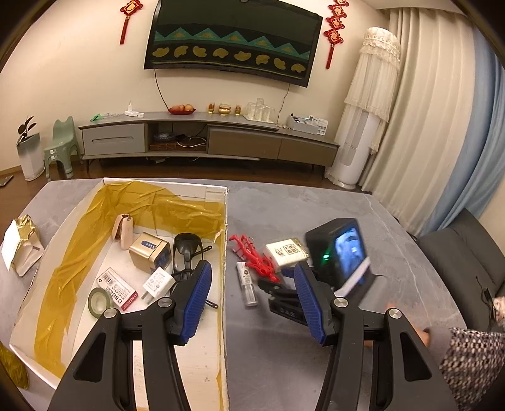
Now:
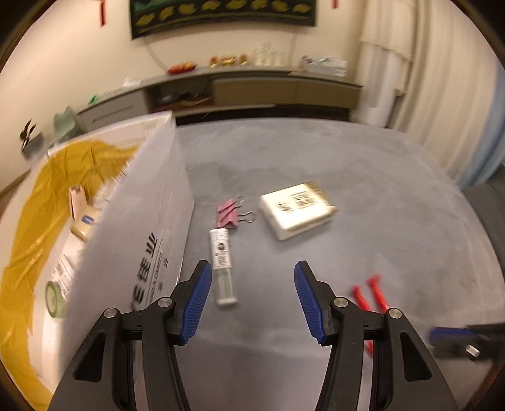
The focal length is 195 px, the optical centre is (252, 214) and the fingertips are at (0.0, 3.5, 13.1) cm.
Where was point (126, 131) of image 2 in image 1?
[190, 188]
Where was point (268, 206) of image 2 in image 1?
[269, 252]
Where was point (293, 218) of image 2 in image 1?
[284, 260]
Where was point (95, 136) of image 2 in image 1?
[162, 184]
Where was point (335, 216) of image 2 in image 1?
[309, 260]
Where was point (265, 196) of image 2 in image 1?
[267, 245]
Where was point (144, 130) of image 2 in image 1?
[206, 192]
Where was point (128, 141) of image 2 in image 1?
[190, 196]
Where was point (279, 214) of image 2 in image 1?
[276, 256]
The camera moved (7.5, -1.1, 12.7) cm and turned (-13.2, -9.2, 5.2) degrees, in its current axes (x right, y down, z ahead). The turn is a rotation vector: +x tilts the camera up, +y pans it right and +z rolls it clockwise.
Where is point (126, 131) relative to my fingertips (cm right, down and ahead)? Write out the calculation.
In image 1: (190, 188)
Lens distortion: too large to triangulate
Depth by eye ≈ 15.2 cm
Right of the camera ≈ -12.7 cm
Down from the camera ≈ -8.3 cm
Offset = (right, down, depth) − fingertips = (-12.7, -8.3, 15.2) − (0.0, 3.5, 13.1) = (-12.7, -11.8, 2.1) cm
If I closed now, would that point be between the fingertips? no
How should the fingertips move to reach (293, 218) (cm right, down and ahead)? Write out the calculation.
In image 1: (284, 260)
Lens distortion: too large to triangulate
Depth by eye ≈ 19.2 cm
Right of the camera = (x − centre x) × depth / focal length = (293 − 252) × 19.2 / 195 = 4.0 cm
Down from the camera = (y − centre y) × depth / focal length = (218 − 214) × 19.2 / 195 = 0.4 cm
Offset = (right, down, depth) − fingertips = (4.0, 0.4, 19.2) − (0.0, 3.5, 13.1) = (4.0, -3.1, 6.1) cm
If I closed now, would that point be between the fingertips? no
